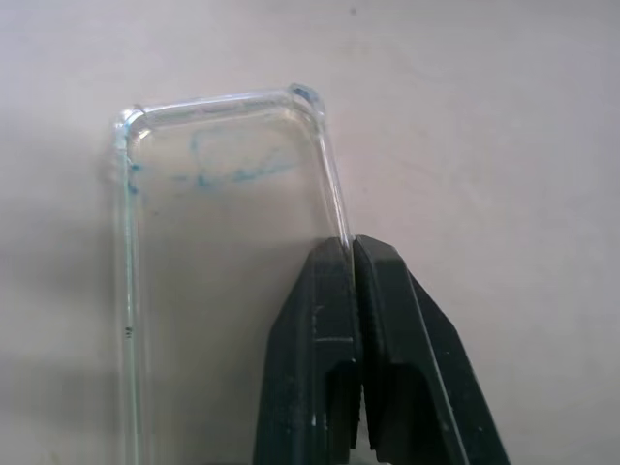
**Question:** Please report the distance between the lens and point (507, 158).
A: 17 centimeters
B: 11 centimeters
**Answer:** B: 11 centimeters

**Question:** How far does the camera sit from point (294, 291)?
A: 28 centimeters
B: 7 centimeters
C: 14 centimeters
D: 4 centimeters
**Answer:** B: 7 centimeters

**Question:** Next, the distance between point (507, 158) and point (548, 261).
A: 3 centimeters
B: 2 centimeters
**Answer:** A: 3 centimeters

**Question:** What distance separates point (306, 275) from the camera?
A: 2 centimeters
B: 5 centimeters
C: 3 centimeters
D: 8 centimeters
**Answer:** D: 8 centimeters

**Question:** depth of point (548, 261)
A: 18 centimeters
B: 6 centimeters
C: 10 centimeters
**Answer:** C: 10 centimeters

